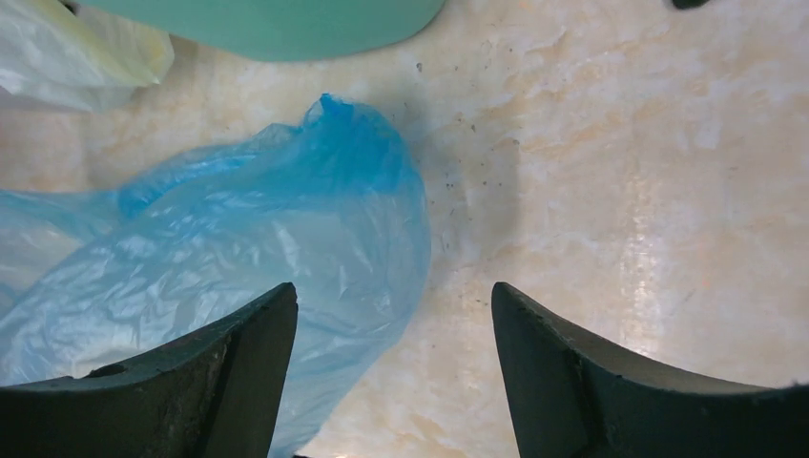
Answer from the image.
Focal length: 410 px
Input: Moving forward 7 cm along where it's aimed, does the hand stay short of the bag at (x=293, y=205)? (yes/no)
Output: Yes.
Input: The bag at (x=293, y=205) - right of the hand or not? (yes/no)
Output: No.
